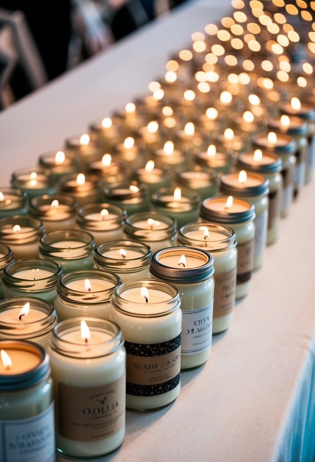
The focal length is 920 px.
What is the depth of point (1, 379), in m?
0.785
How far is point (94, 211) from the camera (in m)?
1.169
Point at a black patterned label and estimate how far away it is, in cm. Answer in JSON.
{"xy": [152, 367], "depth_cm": 91.2}
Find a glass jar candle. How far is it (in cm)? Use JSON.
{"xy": [88, 386], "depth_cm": 83.4}
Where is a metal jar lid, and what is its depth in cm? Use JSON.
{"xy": [181, 271], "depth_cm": 95.2}
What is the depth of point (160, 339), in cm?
90.0
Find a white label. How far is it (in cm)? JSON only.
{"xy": [197, 329], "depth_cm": 98.3}
